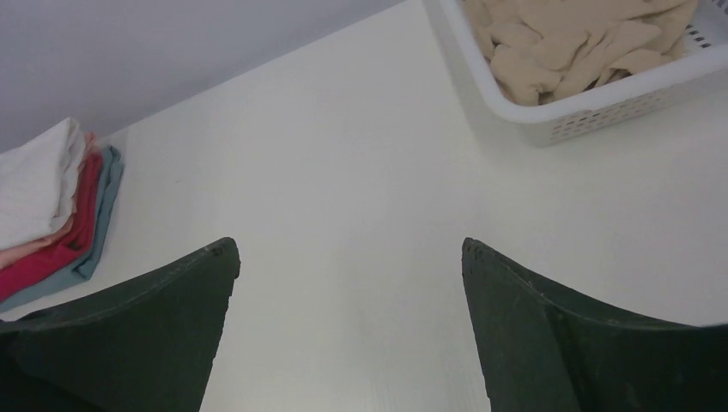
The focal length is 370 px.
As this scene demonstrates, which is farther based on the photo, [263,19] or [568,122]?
[263,19]

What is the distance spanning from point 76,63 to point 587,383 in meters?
0.757

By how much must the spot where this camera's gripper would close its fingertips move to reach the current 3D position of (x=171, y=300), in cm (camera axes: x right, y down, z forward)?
(-4.5, 0.8, -5.0)

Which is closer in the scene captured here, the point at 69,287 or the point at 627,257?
the point at 627,257

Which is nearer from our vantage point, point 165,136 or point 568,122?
point 568,122

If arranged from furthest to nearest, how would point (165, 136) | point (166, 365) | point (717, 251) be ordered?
point (165, 136) → point (717, 251) → point (166, 365)

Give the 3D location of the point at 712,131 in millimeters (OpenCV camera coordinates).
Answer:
(307, -63, 317)

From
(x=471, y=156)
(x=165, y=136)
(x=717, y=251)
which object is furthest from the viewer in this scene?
(x=165, y=136)

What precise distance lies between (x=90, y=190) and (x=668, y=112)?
2.475 ft

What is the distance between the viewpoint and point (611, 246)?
12.14 inches

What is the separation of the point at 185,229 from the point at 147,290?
0.453m

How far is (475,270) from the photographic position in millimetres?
126

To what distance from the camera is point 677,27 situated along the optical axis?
0.357 meters

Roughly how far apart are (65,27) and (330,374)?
0.605 metres

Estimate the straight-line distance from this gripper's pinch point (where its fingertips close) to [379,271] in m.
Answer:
0.232

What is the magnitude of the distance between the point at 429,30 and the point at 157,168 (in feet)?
1.520

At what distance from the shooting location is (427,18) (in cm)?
50.6

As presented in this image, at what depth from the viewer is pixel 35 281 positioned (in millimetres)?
538

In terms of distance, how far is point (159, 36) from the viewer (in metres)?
0.557

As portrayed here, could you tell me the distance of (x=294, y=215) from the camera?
0.444m

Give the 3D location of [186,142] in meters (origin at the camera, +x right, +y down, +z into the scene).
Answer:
(-0.277, -0.099, 0.585)

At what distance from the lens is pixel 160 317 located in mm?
94

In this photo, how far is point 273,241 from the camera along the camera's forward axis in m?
0.440

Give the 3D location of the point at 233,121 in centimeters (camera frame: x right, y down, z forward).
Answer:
(-19.5, -12.7, 56.5)

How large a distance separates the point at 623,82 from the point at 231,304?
0.426 m

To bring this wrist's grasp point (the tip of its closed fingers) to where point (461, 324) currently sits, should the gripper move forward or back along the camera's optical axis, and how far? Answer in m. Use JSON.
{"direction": "forward", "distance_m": 0.176}

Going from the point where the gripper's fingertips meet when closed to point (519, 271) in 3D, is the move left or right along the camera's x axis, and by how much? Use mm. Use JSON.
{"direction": "right", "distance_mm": 51}
